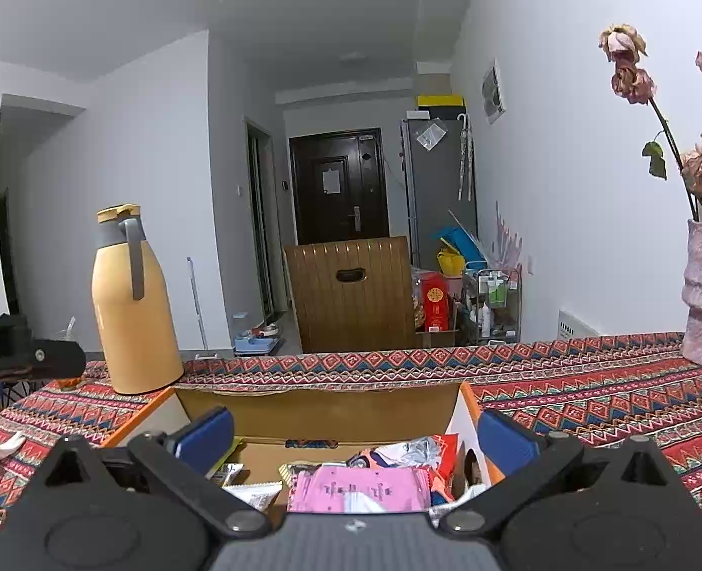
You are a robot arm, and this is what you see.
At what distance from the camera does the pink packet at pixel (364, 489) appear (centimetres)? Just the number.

19.3

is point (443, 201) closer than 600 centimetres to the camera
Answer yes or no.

Yes.

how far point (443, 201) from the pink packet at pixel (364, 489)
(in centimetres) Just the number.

287.2

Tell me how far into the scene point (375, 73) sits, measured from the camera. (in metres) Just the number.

3.760

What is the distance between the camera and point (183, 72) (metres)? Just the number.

2.405

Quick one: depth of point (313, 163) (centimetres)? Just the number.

462.8

